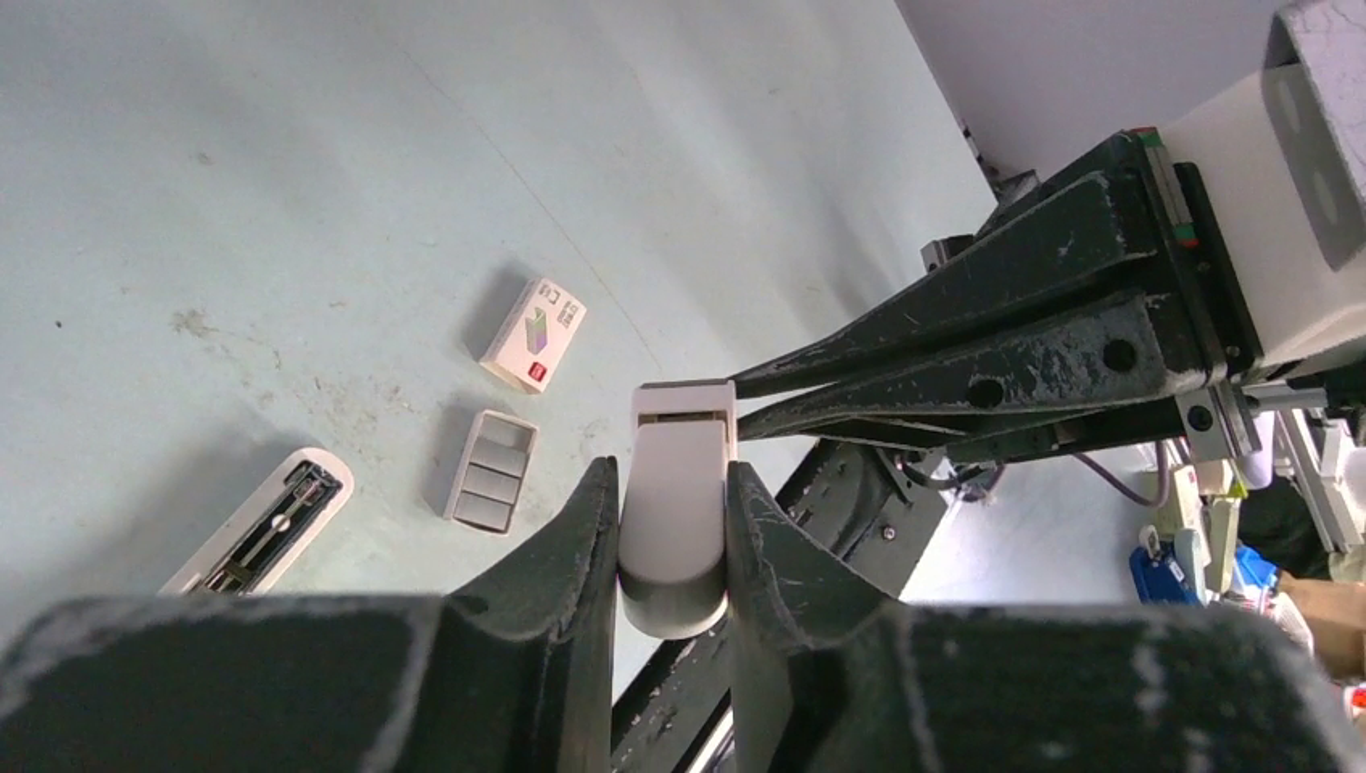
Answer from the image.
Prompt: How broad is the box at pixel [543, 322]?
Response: Around 0.03 m.

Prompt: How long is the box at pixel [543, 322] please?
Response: Around 0.06 m.

